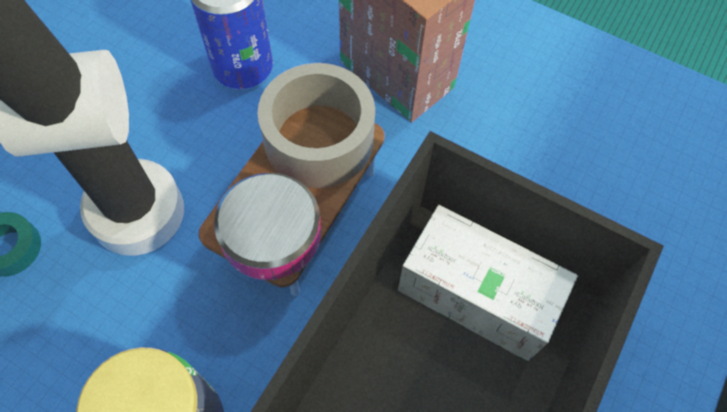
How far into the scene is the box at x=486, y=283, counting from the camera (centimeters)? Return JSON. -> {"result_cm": 52.7}
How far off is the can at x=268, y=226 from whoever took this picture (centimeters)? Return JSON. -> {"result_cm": 51.4}
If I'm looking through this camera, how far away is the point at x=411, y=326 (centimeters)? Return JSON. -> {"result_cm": 57.6}
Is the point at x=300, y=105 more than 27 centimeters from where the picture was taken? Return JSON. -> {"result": true}
